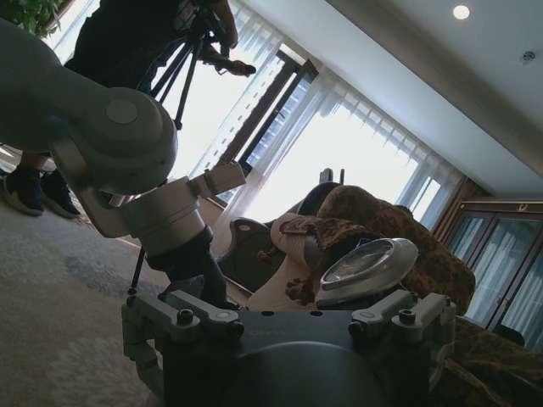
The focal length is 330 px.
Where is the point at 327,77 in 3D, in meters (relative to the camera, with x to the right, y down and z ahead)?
(0.660, -1.407, 3.627)

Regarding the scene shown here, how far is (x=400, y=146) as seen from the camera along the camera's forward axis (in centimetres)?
378.8

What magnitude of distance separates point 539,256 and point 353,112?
2167 mm

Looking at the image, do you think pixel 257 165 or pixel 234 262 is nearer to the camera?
pixel 234 262

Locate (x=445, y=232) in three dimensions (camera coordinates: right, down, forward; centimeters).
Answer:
(202.5, 30.8, 376.9)

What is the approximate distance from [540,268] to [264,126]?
2722 mm

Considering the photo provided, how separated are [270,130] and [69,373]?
3.10 m

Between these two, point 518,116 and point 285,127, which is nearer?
point 518,116

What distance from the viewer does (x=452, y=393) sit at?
3.250 ft

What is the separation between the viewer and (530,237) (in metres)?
2.77

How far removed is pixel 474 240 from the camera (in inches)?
128.28

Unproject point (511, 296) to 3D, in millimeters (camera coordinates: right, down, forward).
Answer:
(1944, 724, 2623)

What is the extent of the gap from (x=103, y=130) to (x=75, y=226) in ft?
5.07

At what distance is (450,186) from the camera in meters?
3.89

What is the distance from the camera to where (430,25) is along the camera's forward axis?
2.51m

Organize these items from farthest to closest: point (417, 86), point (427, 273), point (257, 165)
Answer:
point (257, 165)
point (417, 86)
point (427, 273)

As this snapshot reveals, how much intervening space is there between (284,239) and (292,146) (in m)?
2.25

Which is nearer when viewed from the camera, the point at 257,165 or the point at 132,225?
the point at 132,225

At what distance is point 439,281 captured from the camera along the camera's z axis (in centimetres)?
170.8

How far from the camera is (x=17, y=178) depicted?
1.44m

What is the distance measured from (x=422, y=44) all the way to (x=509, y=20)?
26.10 inches

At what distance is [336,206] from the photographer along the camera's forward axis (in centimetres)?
161.2

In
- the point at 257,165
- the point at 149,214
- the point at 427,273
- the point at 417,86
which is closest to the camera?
the point at 149,214
